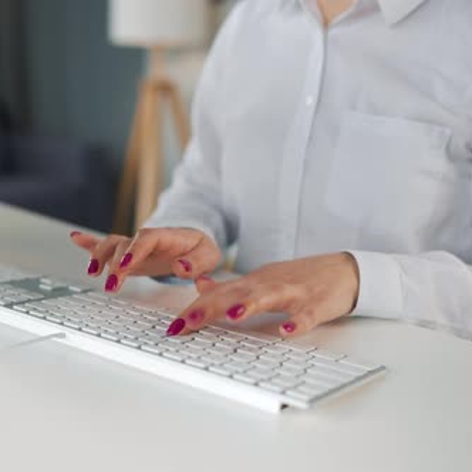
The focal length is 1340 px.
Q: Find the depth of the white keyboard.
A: 40 in.
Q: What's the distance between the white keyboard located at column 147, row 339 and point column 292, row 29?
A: 20 in.
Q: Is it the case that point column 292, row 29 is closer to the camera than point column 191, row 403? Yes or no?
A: No.
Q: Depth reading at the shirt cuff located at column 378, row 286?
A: 43 in.
